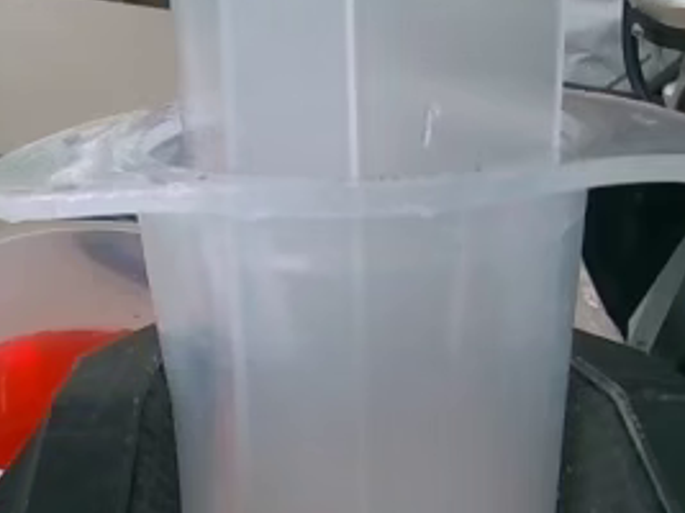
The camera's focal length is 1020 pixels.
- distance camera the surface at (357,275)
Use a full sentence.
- Relative to the camera, the surface at (357,275) sits at a depth of 7.3 centimetres.
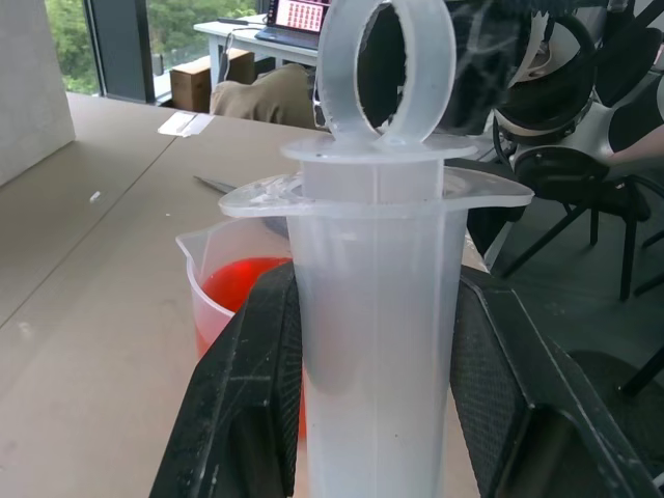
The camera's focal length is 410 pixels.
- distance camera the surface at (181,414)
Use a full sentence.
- Relative to the camera, the surface at (181,414) sits at a depth of 6.0 centimetres.
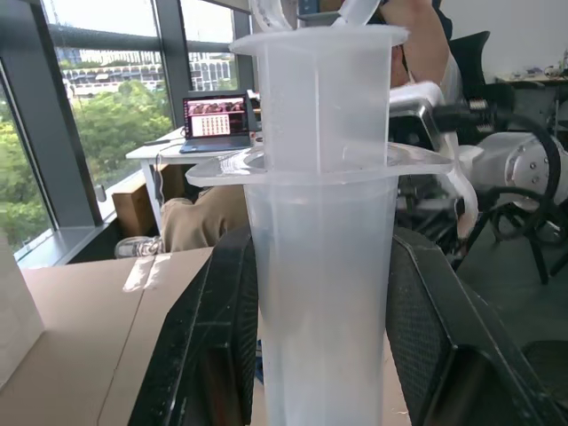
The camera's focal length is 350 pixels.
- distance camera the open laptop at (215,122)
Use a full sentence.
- Relative to the camera, the open laptop at (215,122) sits at a depth of 139.6 centimetres.
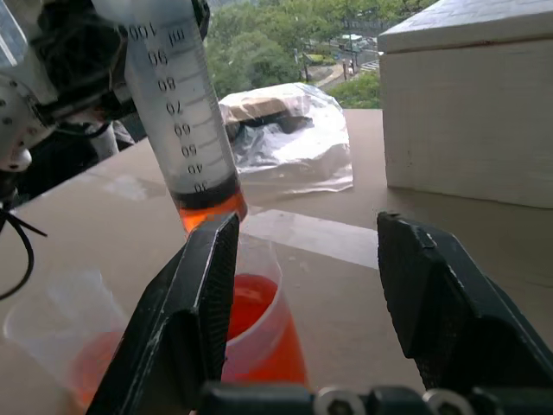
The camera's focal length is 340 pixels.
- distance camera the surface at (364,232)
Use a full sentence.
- Relative to the camera, the surface at (364,232) sits at a depth of 35.8 centimetres.
